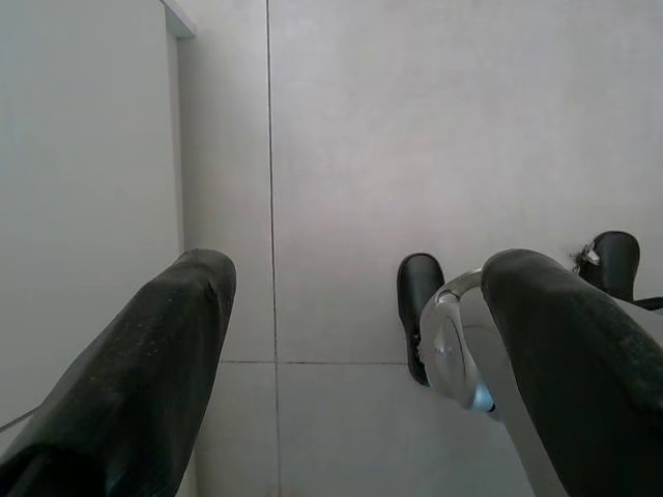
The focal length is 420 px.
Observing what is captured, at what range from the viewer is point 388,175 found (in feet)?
2.06

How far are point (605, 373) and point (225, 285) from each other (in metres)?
0.07

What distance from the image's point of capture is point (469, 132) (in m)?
0.61

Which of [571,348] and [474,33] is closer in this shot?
[571,348]

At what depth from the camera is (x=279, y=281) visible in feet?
2.15

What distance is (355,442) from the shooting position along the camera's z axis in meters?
0.67

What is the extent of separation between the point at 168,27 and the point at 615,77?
63.2cm

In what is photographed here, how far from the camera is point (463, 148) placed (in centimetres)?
61.5

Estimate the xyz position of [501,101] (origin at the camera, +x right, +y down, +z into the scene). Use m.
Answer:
(0.241, -0.210, 0.607)

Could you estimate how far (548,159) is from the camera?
0.61 metres

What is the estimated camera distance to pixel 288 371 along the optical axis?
2.176 feet

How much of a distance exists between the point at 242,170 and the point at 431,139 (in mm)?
287

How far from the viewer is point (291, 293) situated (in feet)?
2.15

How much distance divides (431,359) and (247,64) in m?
0.50

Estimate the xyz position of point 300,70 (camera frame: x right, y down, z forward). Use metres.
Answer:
(-0.050, -0.259, 0.617)

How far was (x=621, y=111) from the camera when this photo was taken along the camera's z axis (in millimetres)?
595

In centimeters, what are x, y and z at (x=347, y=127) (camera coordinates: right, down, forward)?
(1.8, -17.6, 62.3)

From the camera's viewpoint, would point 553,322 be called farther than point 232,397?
No

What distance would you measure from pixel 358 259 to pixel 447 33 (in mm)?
350

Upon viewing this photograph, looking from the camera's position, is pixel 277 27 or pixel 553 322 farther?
pixel 277 27

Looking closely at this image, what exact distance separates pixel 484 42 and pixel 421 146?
6.65 inches
